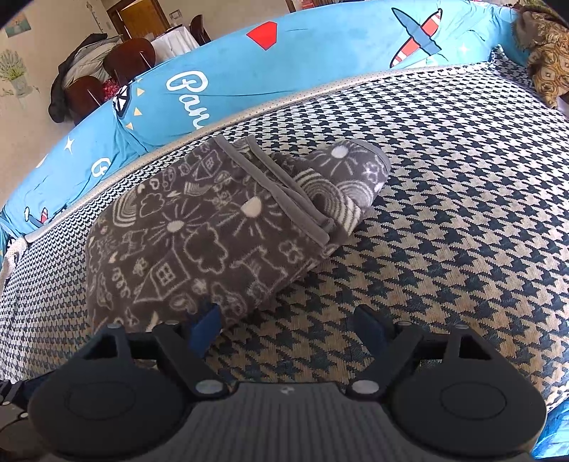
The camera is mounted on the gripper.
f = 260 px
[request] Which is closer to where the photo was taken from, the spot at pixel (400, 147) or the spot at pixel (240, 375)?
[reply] The spot at pixel (240, 375), I think.
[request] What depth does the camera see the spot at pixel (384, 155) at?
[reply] The camera is 21.2 cm from the spot at pixel (384, 155).
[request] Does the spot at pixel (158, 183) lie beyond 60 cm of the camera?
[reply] no
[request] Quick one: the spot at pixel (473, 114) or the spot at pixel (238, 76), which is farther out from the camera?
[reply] My answer is the spot at pixel (238, 76).
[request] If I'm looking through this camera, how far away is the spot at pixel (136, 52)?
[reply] That's 111.2 cm.
